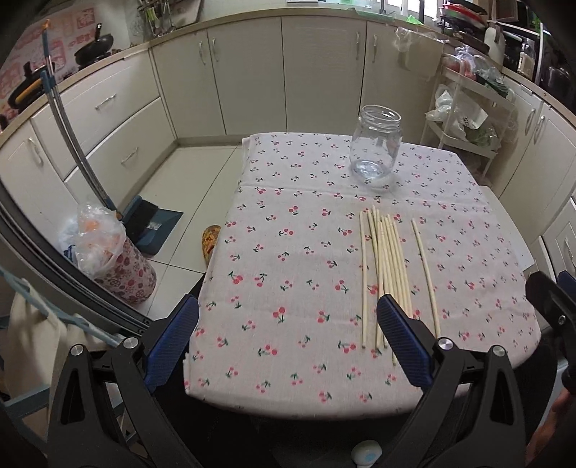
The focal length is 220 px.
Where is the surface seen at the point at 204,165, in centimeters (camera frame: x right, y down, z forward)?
(-46.6, -39.1, 116.1)

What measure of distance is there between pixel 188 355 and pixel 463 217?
46.7cm

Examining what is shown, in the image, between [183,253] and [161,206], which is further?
[161,206]

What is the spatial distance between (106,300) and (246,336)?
17.02 inches

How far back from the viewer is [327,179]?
37.1 centimetres

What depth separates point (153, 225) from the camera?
2.698ft

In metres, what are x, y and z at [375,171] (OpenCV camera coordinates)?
(0.153, -0.107, 0.349)

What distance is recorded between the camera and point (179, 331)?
0.287ft

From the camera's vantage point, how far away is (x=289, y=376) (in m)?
0.187

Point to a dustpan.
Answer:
(155, 226)

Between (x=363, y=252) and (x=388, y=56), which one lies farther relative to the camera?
(x=388, y=56)

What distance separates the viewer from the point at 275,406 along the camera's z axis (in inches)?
6.56

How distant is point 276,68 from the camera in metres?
0.848

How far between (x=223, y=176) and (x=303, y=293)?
98.0cm

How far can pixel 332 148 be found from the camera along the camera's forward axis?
432 millimetres

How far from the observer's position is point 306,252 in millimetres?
280

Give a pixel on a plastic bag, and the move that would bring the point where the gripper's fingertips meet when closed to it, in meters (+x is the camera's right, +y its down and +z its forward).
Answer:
[98,243], offset (-0.542, -0.009, 0.337)

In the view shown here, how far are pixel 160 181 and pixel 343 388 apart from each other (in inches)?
50.97

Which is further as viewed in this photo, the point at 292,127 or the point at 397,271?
the point at 292,127
